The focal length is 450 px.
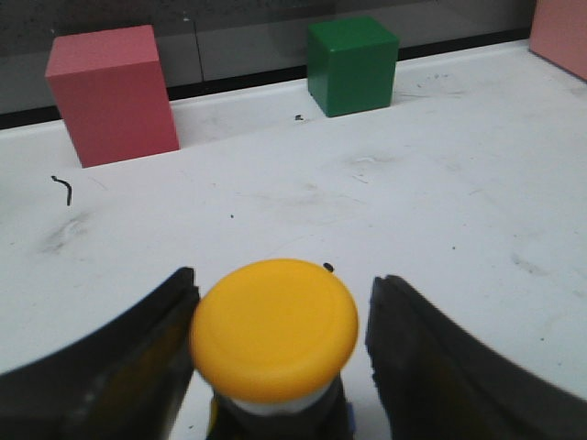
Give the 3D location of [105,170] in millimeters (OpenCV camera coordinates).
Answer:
(-115, -17, 276)

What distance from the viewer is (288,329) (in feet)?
0.298

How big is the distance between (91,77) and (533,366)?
0.250 metres

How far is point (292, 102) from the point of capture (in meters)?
0.334

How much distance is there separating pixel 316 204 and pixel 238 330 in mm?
157

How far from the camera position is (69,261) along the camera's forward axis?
0.716ft

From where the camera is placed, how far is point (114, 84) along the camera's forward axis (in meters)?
0.253

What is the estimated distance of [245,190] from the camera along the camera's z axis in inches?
10.11

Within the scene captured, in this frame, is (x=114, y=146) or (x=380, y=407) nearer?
(x=380, y=407)

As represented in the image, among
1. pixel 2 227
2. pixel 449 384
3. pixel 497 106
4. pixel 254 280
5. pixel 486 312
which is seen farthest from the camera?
pixel 497 106

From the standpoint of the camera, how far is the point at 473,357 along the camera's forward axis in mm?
80

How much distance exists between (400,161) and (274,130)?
0.286 ft

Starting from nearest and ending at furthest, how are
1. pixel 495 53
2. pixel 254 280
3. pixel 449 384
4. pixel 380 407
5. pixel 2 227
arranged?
pixel 449 384 → pixel 254 280 → pixel 380 407 → pixel 2 227 → pixel 495 53

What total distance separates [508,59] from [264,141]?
22.6cm

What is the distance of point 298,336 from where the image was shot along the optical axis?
89 mm

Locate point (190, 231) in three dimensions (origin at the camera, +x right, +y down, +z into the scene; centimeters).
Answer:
(-5.4, 1.6, 23.2)

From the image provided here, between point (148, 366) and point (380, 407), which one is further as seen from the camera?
point (380, 407)

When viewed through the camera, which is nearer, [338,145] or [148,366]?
[148,366]

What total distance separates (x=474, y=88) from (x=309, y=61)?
0.126 meters

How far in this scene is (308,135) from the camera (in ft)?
0.983

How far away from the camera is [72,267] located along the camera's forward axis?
8.49 inches

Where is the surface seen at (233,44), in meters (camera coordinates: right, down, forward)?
(-0.045, -0.115, 0.335)
